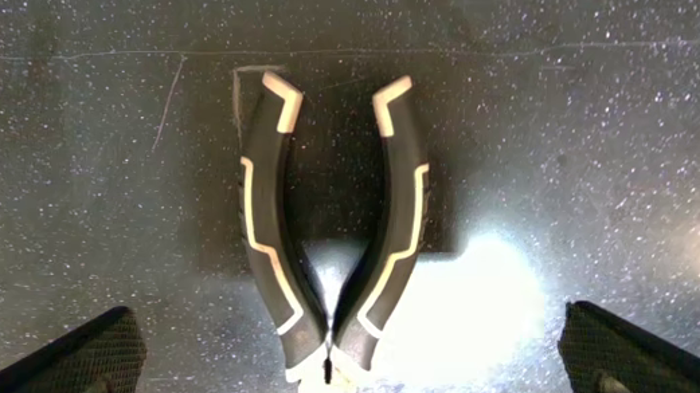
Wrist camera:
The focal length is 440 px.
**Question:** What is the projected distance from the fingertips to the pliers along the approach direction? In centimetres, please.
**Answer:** 2.8

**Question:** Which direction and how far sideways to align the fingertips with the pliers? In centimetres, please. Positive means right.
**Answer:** -0.6

